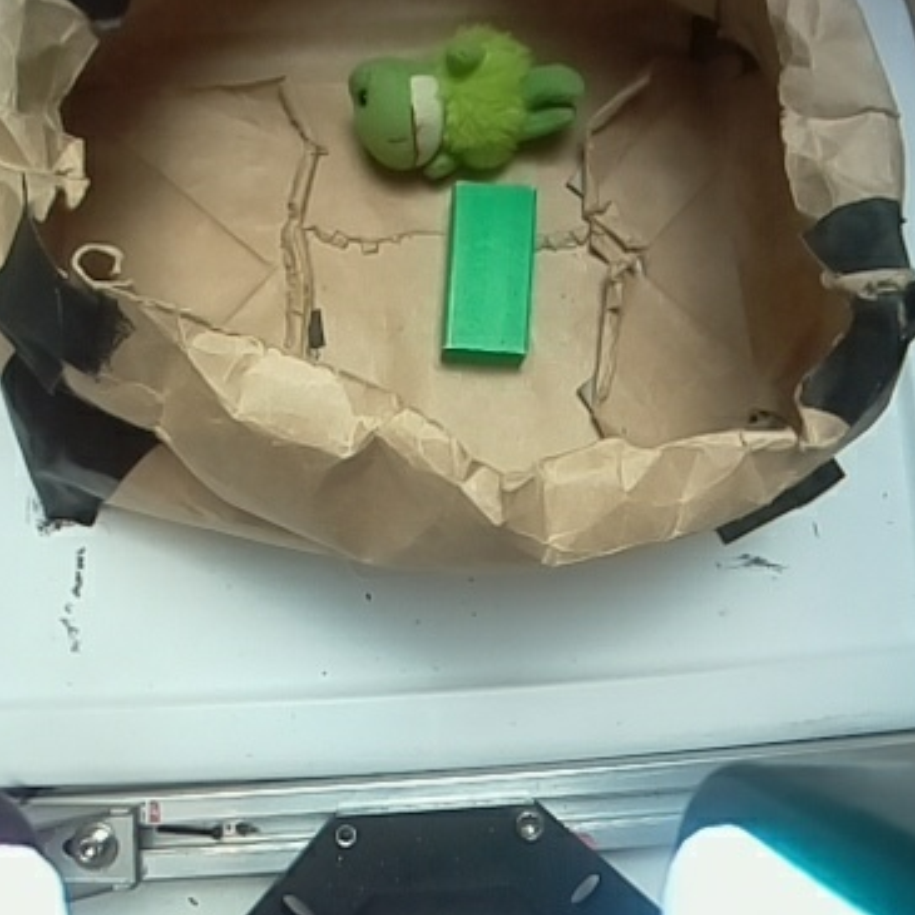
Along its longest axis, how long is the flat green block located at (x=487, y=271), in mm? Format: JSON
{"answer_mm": 63}
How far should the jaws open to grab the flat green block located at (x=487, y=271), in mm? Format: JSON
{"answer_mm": 29}
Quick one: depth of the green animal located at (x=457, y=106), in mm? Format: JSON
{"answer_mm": 269}
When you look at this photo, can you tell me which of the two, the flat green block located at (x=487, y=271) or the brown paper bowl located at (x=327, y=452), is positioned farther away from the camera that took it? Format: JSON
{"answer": "flat green block"}
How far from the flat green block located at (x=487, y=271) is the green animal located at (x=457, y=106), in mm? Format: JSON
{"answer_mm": 54}
